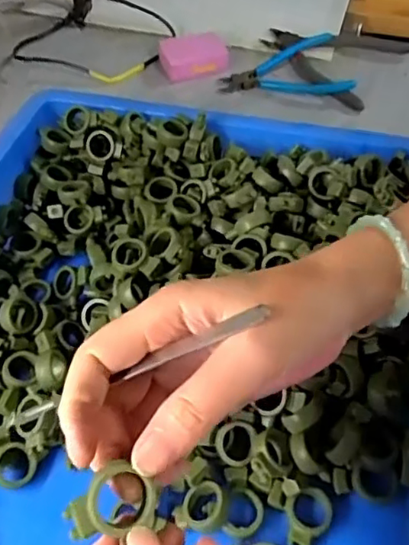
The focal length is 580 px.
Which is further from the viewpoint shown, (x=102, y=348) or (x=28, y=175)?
(x=28, y=175)

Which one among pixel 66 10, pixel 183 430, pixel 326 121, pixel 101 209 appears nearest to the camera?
pixel 183 430

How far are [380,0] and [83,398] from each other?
0.724 metres

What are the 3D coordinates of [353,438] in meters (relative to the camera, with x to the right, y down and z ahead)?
(0.090, 0.099, 0.360)

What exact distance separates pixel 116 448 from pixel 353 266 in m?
0.137

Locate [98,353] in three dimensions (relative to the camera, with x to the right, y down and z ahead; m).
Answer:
(-0.046, 0.034, 0.254)

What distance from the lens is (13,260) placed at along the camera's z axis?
1.518ft

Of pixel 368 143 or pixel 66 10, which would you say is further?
pixel 66 10

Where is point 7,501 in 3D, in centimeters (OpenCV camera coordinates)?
(-11.9, 13.6, 36.4)

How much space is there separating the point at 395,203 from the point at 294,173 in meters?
0.083

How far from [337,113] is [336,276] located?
403 millimetres

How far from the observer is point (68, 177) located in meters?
0.500

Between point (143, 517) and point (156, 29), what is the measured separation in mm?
647

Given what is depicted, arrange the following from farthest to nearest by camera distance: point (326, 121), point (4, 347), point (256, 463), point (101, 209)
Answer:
1. point (326, 121)
2. point (101, 209)
3. point (4, 347)
4. point (256, 463)

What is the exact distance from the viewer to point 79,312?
0.442 metres

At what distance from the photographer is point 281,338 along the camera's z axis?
0.250 metres

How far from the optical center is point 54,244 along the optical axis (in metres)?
0.468

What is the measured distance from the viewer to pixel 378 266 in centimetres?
28.5

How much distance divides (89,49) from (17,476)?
549 mm

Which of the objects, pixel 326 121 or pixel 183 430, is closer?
pixel 183 430

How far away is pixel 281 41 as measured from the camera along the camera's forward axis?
70.1cm

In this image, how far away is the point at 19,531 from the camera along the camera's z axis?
1.169 ft

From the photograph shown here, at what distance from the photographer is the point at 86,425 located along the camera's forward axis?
0.796 feet
